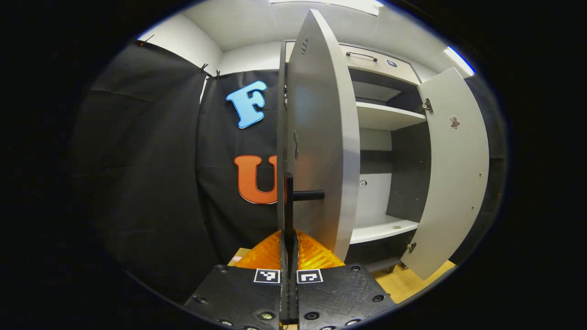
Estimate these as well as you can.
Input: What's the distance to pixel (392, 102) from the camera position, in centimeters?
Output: about 47.9 centimeters
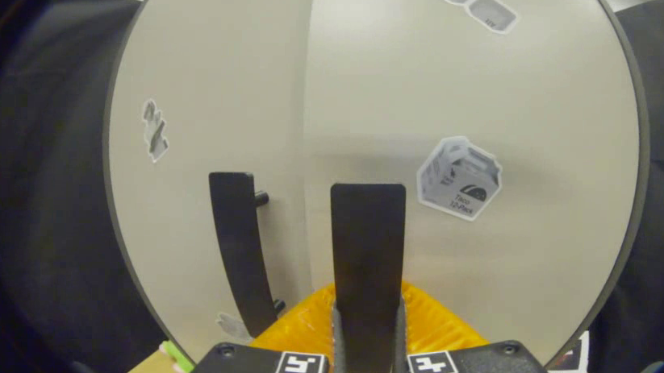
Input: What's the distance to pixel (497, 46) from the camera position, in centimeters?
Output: about 10.1 centimeters
